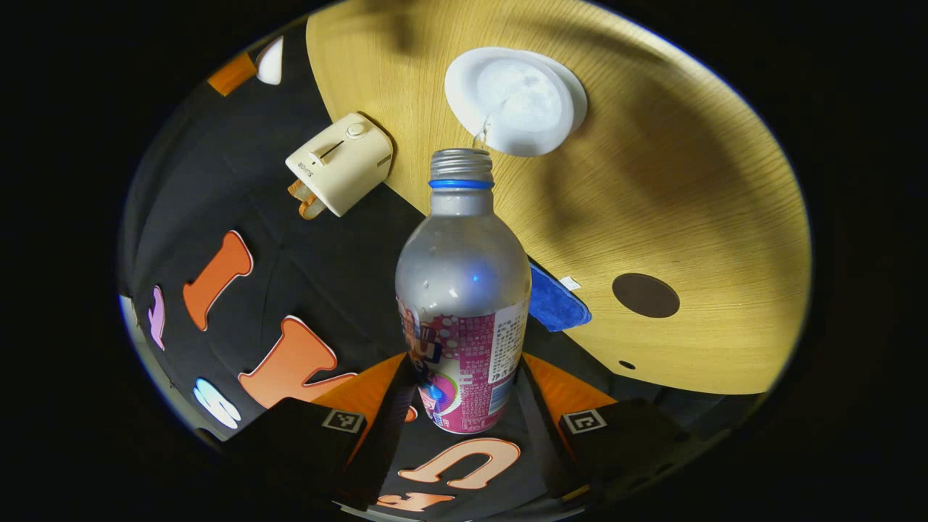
1. Do you know how wide the bottle is? A rough figure will do. Tell me briefly.
For the bottle, the width is 2 in.
